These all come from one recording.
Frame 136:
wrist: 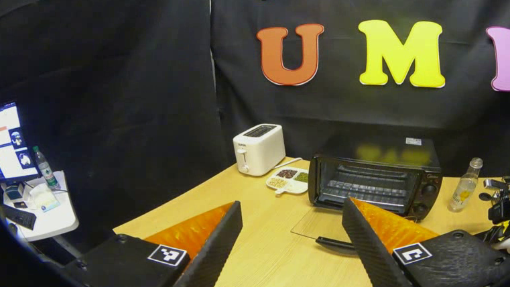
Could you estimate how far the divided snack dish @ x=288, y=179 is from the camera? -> 67.1 cm
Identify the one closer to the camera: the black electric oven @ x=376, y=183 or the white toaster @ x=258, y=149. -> the black electric oven
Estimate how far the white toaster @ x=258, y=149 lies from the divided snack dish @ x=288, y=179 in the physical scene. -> 14.4 cm
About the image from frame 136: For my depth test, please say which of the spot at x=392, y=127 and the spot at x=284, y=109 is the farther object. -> the spot at x=284, y=109
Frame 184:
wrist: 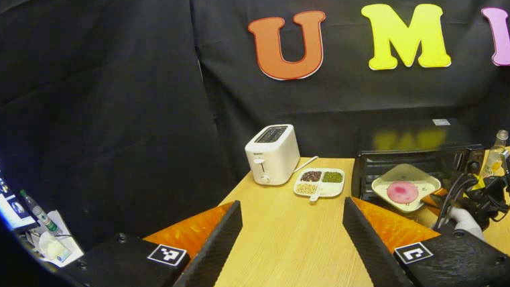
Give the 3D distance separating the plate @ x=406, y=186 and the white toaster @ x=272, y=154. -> 36.5 cm
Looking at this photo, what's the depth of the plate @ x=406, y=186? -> 40.2 cm
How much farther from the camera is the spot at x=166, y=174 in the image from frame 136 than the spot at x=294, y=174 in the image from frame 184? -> 22.4 cm
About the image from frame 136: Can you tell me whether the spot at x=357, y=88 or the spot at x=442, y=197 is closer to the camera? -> the spot at x=442, y=197
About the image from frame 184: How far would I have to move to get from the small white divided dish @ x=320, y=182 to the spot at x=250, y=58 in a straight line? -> 57.1 cm
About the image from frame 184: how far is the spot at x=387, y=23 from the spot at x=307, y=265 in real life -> 83.3 cm
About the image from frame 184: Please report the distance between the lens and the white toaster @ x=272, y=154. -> 59.2 cm
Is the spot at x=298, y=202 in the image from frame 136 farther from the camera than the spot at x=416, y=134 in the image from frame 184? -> yes
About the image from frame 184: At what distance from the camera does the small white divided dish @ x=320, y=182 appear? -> 58.5 cm
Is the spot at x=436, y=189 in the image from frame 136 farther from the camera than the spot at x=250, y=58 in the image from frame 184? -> no
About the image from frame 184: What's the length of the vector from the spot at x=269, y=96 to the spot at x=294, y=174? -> 35.0 cm
